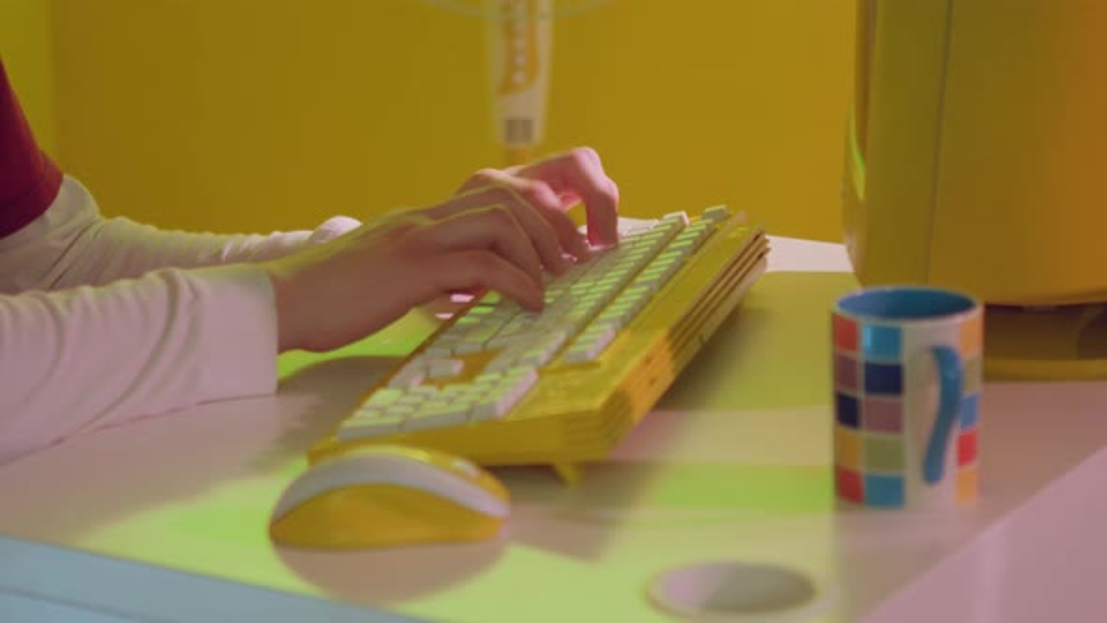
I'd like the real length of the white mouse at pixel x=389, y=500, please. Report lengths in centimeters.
10.2

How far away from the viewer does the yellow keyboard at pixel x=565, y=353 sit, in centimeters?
135.2

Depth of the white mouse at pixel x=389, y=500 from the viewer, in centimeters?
120.1

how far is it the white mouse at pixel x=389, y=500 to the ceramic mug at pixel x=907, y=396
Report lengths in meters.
0.235

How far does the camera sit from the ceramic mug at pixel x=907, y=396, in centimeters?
123.6

